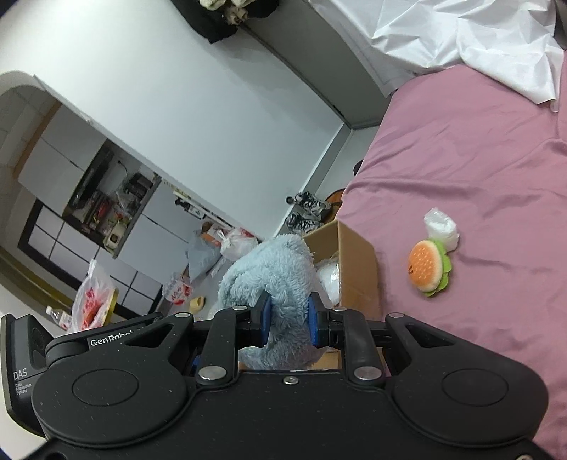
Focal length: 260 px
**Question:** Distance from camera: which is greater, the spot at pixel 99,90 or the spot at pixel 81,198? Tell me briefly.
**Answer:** The spot at pixel 81,198 lies farther out.

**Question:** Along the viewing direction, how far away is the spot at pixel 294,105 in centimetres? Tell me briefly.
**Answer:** 131.6 cm, roughly.

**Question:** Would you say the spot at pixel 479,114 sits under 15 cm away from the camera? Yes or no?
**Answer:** no

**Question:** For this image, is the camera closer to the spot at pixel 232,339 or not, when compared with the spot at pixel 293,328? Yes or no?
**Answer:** yes

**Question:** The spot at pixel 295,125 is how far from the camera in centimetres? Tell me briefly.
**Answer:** Close to 133.7 cm.

